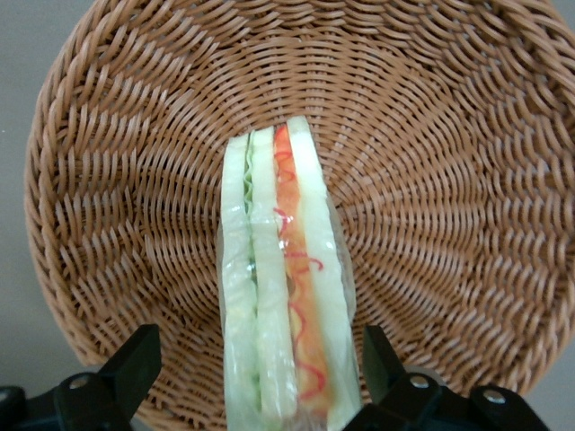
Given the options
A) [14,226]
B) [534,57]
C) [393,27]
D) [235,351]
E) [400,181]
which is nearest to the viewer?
[235,351]

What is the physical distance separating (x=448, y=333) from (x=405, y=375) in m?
0.127

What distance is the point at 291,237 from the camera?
0.462ft

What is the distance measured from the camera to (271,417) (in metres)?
0.115

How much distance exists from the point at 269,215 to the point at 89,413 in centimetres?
8.7

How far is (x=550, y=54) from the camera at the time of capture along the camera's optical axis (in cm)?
15.6

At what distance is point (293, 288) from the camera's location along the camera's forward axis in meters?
0.132

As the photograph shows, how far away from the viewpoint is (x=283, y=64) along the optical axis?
200mm

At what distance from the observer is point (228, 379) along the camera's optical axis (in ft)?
0.405

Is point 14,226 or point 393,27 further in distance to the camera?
point 14,226

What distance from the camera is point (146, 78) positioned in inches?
7.40

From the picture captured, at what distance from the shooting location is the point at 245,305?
0.131 m

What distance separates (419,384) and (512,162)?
147 mm

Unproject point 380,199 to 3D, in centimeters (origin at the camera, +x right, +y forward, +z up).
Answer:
(5.5, 21.3, 1.3)

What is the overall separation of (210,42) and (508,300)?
0.222m

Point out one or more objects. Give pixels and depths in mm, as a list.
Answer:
- sandwich [285, 287]: 132 mm

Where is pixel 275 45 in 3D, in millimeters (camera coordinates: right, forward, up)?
(-8, 197, 100)

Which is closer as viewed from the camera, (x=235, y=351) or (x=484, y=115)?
(x=235, y=351)
